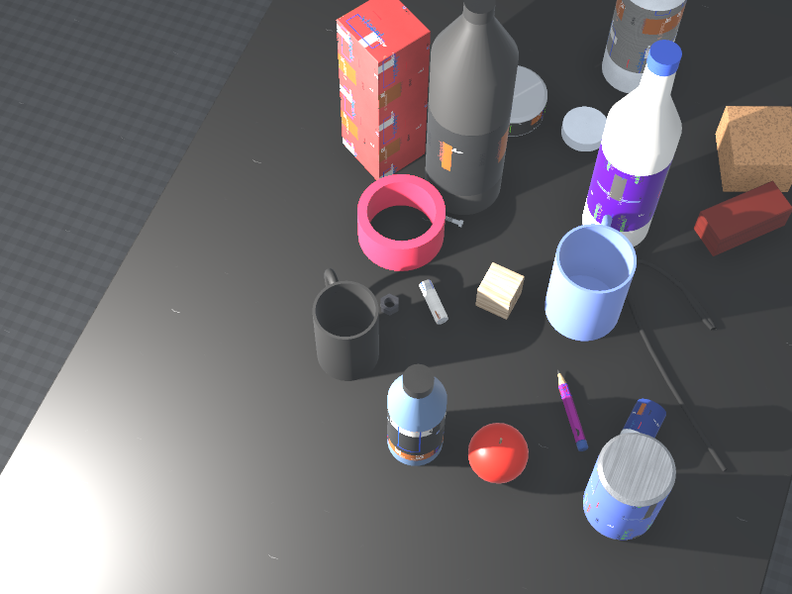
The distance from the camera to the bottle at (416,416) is 1.23 m.
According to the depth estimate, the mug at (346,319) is 1.39 m from the camera.
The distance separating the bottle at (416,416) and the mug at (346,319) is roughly 0.20 m.
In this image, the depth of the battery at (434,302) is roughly 1.41 m.
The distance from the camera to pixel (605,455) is 1.22 m.
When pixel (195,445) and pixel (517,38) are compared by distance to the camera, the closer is pixel (195,445).
